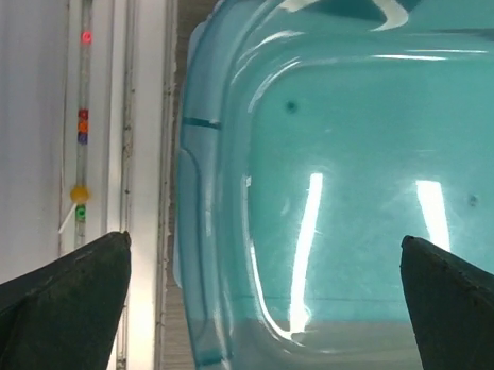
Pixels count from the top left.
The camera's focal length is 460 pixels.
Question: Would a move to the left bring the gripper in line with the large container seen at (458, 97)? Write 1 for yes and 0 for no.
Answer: 0

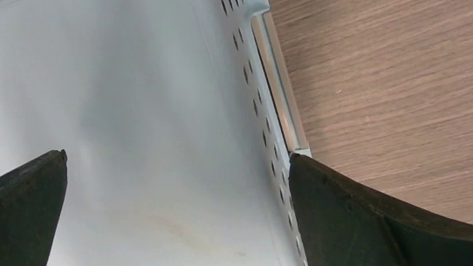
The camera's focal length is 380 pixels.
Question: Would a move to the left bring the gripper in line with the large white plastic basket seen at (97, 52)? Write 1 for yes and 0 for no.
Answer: 1

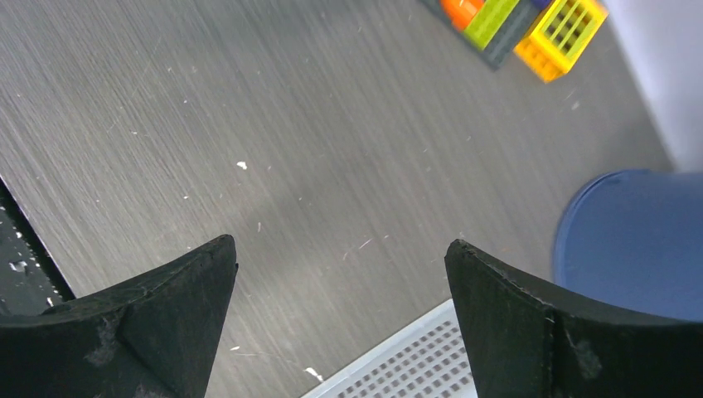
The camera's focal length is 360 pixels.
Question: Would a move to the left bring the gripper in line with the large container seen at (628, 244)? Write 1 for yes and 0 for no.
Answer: 0

